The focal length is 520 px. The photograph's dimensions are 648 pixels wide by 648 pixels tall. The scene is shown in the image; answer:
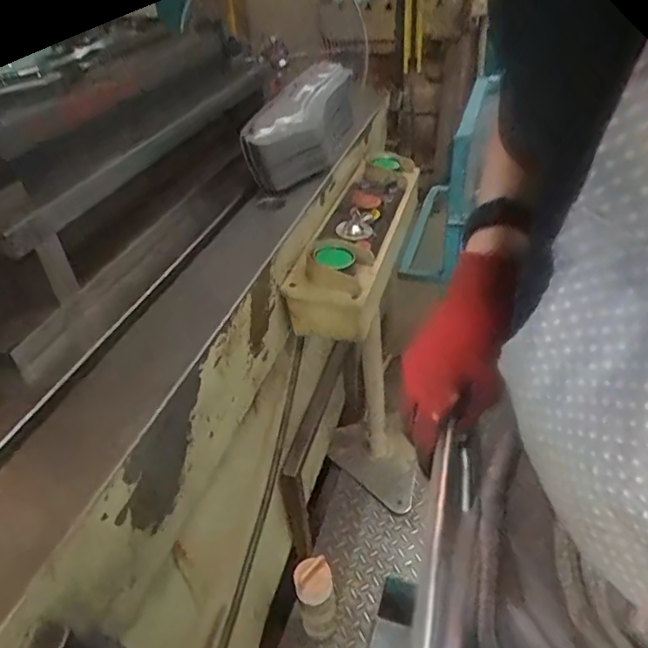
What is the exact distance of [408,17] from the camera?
4.773 ft

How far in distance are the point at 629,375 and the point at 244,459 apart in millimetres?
691

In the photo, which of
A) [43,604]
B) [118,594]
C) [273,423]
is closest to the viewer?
[43,604]

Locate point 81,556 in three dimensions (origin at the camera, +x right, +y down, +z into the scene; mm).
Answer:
(-214, 205, 460)

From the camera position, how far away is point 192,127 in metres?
0.94

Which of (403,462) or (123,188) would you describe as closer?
(123,188)

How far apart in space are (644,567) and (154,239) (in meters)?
0.80

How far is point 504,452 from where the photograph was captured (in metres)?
0.47

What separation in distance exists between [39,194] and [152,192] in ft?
0.92

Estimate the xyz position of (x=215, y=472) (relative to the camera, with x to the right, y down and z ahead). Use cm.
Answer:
(-14.8, 20.3, 70.9)

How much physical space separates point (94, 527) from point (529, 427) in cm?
40.3

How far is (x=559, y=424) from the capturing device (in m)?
0.23

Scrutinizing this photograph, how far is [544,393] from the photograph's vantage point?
0.24 meters

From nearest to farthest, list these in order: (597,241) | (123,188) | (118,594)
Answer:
1. (597,241)
2. (118,594)
3. (123,188)

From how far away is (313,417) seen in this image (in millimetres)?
1106

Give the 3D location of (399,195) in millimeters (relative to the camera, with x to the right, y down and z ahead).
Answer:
(158, -270, 1093)

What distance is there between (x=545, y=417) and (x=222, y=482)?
1.938ft

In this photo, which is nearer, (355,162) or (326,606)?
(326,606)

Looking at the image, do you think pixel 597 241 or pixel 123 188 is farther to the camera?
pixel 123 188

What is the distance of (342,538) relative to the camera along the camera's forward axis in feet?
4.11

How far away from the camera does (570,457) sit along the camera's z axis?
0.23 metres

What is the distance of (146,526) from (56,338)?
25.9 cm

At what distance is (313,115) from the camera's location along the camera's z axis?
40.87 inches
